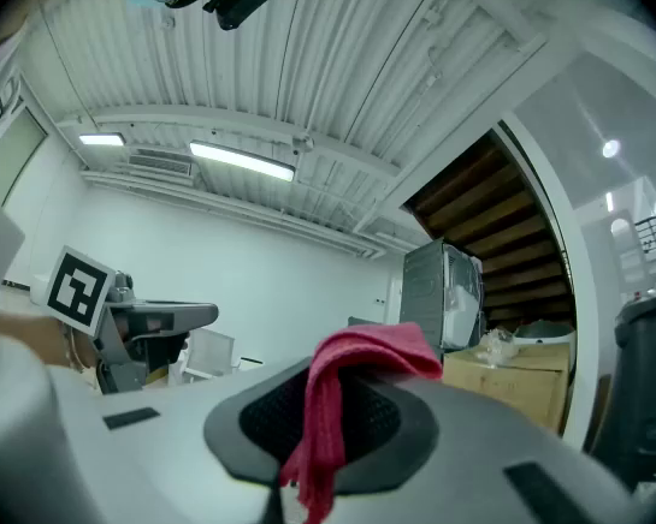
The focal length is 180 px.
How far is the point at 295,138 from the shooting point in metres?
1.362

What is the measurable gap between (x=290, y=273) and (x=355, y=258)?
1215mm

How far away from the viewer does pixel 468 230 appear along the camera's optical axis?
1.735m

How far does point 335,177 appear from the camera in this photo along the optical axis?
216.4cm

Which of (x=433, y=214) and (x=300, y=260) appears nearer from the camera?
(x=433, y=214)

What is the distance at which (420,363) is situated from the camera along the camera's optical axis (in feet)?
0.299

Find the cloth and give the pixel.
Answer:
(370, 347)

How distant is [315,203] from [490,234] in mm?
2361

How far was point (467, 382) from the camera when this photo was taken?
21.77 inches

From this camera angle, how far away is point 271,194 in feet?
8.751

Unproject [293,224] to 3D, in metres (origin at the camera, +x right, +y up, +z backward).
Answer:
(-0.529, 0.578, -2.704)

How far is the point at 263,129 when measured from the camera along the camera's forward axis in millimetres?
1471

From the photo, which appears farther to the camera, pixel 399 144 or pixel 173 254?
pixel 173 254

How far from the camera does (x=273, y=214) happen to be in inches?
100.02

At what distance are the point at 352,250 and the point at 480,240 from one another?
199.4 cm

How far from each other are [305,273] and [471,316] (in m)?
2.338

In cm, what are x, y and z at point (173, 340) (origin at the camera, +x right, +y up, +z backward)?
(-18.6, -9.3, -16.8)

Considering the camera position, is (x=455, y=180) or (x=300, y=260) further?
(x=300, y=260)
